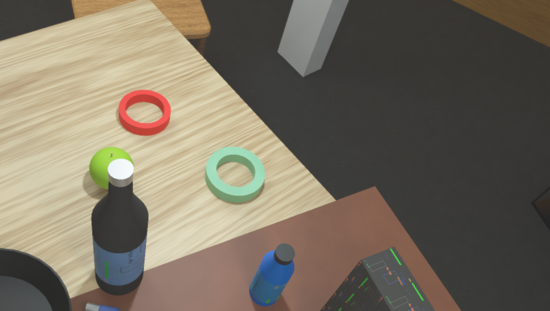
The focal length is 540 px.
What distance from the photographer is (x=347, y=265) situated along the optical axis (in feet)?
3.264

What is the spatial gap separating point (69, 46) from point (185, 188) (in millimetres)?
427

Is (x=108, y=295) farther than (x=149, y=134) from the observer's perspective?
No

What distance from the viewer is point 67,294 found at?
0.805 meters

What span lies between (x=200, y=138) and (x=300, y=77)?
4.859ft

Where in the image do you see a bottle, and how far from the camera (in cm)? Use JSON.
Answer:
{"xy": [272, 275], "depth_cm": 82.7}

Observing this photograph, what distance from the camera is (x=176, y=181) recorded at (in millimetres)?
1020

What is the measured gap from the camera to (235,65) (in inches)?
96.79

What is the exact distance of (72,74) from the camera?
1117 millimetres

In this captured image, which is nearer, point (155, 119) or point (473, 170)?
point (155, 119)

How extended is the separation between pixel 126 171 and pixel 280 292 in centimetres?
35.7

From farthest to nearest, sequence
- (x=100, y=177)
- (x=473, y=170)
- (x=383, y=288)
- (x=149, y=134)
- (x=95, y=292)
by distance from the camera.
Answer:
(x=473, y=170)
(x=149, y=134)
(x=100, y=177)
(x=95, y=292)
(x=383, y=288)

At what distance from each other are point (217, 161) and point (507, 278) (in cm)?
154.2

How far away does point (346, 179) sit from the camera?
221.3cm

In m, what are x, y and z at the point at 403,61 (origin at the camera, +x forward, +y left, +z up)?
(2.757, -0.652, 0.480)

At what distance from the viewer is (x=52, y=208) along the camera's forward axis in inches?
36.62

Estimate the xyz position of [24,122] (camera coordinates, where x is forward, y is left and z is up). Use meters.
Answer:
(1.021, 0.472, 0.063)

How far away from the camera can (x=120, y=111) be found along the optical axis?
1058mm
